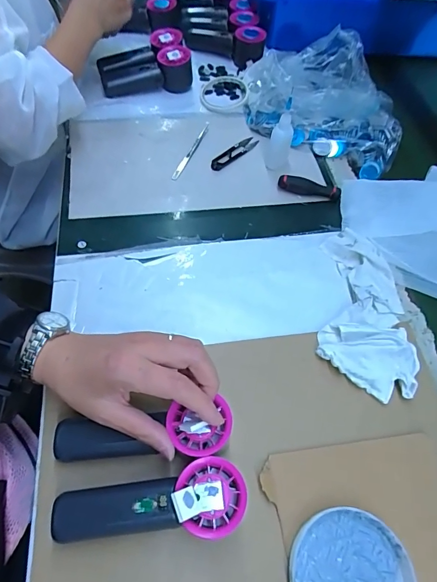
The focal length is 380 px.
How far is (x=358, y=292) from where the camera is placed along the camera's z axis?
1.509 feet

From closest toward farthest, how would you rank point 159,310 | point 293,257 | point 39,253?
point 159,310 < point 293,257 < point 39,253

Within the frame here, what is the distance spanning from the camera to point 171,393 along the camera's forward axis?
0.292 m

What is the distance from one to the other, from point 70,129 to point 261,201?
0.329 m

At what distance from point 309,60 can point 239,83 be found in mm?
125

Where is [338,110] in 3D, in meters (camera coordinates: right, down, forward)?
(0.198, -0.298, 0.620)

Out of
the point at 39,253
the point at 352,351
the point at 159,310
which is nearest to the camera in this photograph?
the point at 352,351

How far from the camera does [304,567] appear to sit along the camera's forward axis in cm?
31.8

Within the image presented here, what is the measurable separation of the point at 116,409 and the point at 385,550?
263 millimetres

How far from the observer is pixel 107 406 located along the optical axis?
30.8 centimetres

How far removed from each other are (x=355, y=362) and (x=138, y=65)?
607 mm

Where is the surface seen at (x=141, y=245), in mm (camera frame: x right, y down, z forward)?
(-100, -59, 487)

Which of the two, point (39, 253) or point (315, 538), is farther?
point (39, 253)

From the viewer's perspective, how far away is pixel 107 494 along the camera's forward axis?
0.313m

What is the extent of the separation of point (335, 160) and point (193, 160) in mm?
233

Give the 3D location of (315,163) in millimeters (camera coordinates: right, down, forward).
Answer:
(157, -207, 610)

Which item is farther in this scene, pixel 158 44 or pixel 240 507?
pixel 158 44

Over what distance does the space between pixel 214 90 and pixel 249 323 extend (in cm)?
47.1

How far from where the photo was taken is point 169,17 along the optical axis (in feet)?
2.427

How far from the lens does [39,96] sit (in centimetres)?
46.3

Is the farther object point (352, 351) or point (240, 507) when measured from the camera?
point (352, 351)

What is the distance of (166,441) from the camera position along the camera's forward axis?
0.312 metres

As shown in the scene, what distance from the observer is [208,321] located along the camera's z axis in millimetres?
439
